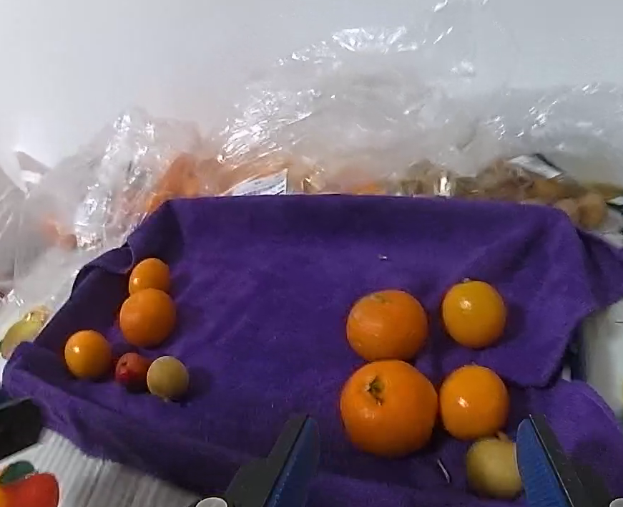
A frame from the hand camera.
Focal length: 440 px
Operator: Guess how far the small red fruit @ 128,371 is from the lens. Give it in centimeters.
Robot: The depth is 24.0 cm.
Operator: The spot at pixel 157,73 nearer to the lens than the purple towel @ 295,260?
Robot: No
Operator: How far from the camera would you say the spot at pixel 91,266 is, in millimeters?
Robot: 317 mm.
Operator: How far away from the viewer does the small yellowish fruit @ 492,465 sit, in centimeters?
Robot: 13.9 cm.
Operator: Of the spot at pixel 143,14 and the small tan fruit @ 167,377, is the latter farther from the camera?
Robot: No
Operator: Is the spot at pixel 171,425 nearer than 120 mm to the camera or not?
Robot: No
